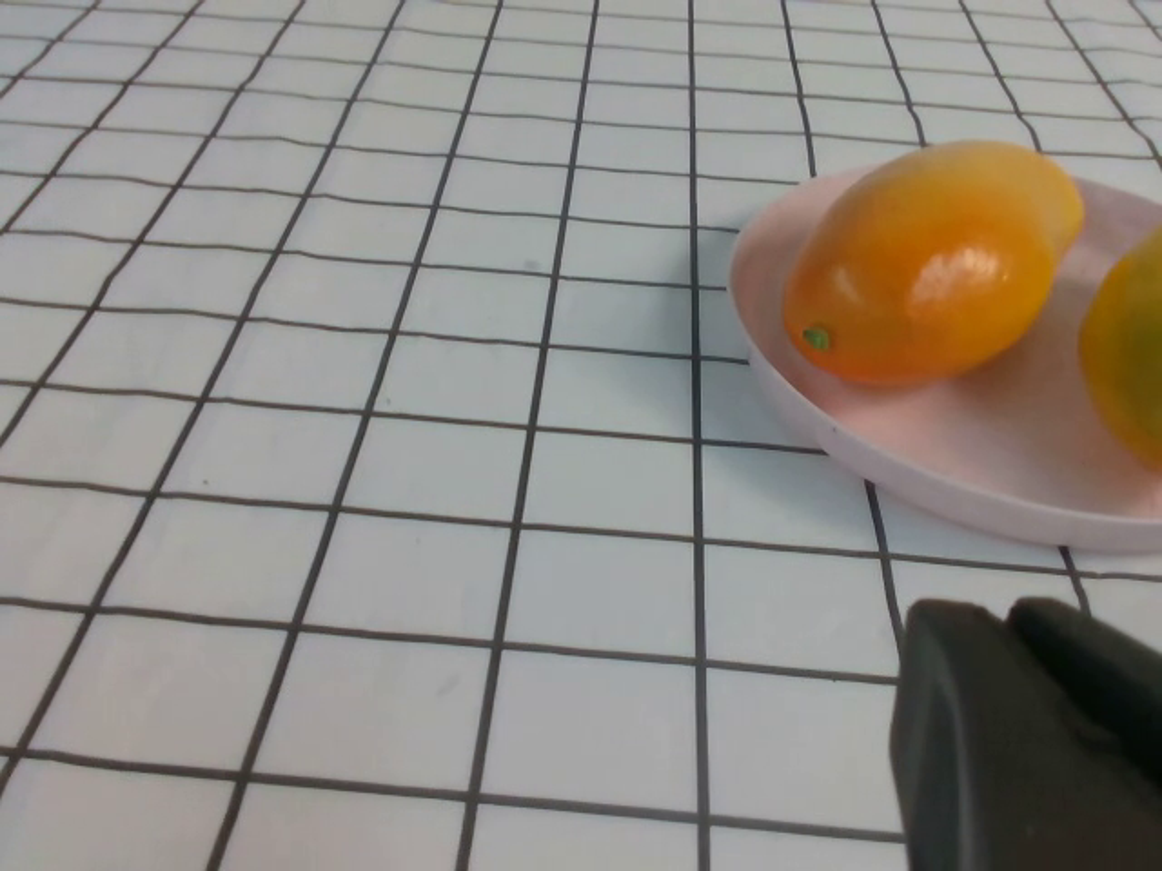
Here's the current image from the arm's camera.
> Is the orange mango at pixel [935, 264] small enough across to fit a 4 centimetres opening?
A: Yes
B: No
B: No
